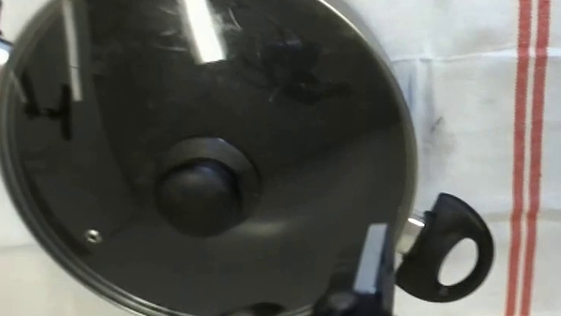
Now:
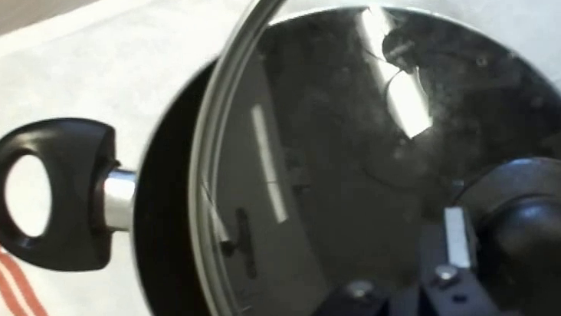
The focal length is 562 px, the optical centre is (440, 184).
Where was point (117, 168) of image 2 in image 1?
out of view
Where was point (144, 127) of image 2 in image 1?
[27, 0]
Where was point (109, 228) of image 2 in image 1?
out of view
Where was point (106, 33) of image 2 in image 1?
out of view
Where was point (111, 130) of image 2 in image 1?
out of view
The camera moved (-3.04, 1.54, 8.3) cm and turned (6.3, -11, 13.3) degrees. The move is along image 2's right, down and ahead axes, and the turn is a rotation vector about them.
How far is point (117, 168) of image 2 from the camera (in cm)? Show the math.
Match in image 1: out of view, so can't triangulate
Estimated depth: about 28.7 cm
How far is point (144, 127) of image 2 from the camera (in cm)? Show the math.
Match in image 1: (27, 0)
Lens distortion: small
With the camera's turn undone = (27, 0) rotated by (-6.3, 11, -13.3) degrees = (160, 157)
Disparity in y = 157 - 127 = 30 px
Pixels from centre = 157 - 184 = -27 px
Depth = (focal length * move down - pixels from centre * move ahead) / disparity = (562 * 1.54 - (-27) * 8.3) / 30 = (865.48 - (-224.1)) / 30 = 1089.58 / 30 = 36.3 cm
